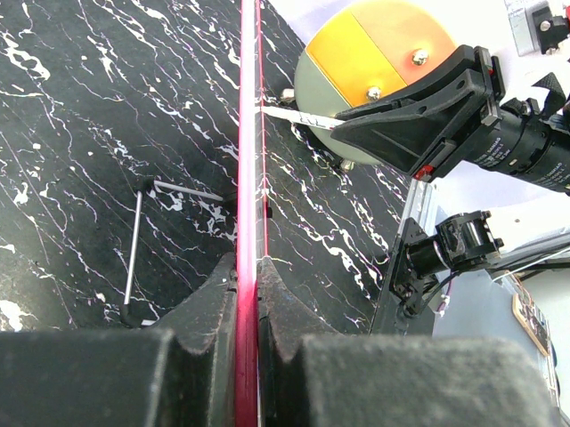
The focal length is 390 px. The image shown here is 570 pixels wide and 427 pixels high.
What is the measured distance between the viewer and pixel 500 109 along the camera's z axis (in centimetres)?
28.6

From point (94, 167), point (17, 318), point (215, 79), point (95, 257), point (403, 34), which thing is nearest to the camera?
point (17, 318)

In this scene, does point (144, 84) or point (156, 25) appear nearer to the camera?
point (144, 84)

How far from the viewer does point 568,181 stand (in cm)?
33.6

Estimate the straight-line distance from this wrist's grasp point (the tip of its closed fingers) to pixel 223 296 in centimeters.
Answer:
5.2

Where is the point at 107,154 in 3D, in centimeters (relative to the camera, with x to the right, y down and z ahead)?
(-18.4, -6.1, 38.3)

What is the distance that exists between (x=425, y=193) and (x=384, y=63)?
1.369ft

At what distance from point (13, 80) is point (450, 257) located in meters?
0.63

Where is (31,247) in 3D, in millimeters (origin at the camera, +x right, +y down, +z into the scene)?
(-210, 28, 300)

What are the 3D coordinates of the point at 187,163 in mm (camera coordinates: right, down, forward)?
(-117, -60, 452)

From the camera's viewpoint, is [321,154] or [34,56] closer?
[34,56]

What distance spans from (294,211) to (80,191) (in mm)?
289

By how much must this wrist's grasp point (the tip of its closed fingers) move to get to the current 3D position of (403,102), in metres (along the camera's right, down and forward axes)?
(0.115, -0.113, 0.188)

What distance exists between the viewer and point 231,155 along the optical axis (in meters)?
0.51

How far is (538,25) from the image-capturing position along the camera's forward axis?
253 mm

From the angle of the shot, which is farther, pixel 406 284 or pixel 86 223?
pixel 406 284

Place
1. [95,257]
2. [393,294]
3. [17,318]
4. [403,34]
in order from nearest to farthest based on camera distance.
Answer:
1. [17,318]
2. [95,257]
3. [403,34]
4. [393,294]

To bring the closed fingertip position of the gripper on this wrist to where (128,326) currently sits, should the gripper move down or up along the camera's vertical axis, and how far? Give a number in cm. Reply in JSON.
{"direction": "down", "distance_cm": 8.1}

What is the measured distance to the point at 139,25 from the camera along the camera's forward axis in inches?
19.46

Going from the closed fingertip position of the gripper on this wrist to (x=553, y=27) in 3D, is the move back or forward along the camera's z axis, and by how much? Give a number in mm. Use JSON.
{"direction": "forward", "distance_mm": 102}

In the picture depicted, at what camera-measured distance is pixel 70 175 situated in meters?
0.35

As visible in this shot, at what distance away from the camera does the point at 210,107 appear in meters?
0.52

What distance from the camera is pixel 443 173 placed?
344 millimetres

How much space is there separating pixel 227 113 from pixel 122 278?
11.44 inches

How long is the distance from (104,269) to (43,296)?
56 millimetres

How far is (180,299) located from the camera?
0.37 m

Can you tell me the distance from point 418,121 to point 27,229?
33.5cm
